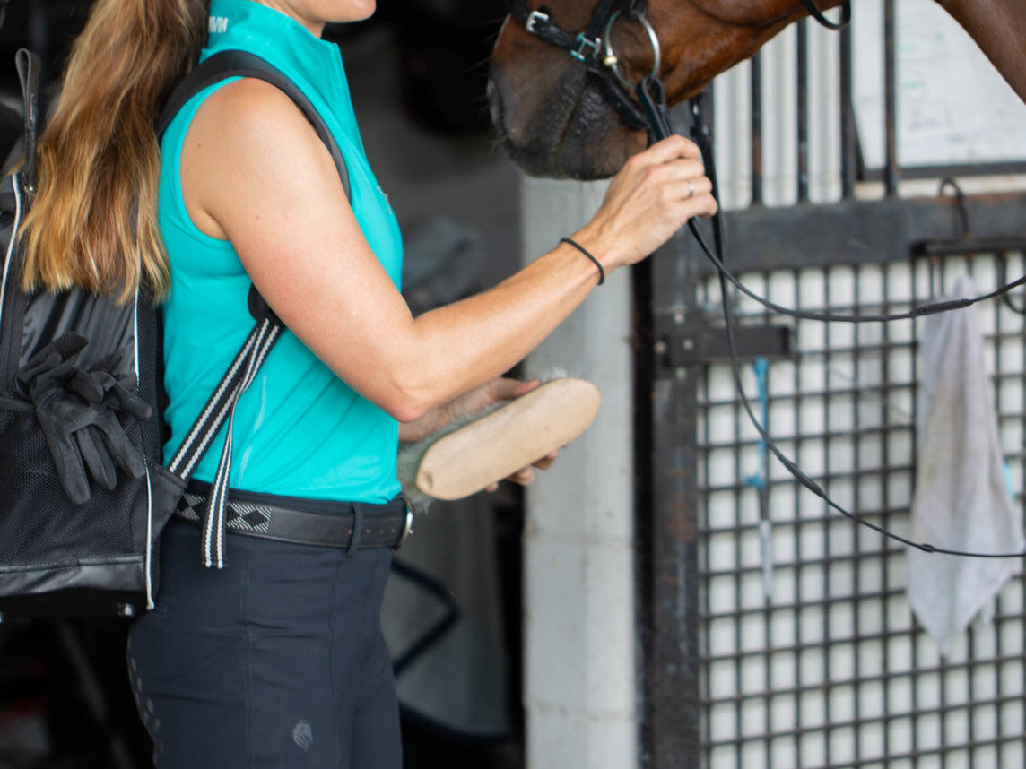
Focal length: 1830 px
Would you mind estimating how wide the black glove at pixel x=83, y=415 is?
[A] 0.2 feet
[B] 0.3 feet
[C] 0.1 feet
[B] 0.3 feet
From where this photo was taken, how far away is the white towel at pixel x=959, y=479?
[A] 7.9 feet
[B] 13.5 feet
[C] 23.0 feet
[A] 7.9 feet
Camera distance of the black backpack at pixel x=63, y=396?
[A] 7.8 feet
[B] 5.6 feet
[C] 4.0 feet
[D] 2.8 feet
[B] 5.6 feet
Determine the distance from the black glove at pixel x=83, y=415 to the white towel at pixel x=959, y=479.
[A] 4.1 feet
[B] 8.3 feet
[A] 4.1 feet
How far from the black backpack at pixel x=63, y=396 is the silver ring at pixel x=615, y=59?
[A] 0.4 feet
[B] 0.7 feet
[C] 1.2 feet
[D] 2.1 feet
[D] 2.1 feet
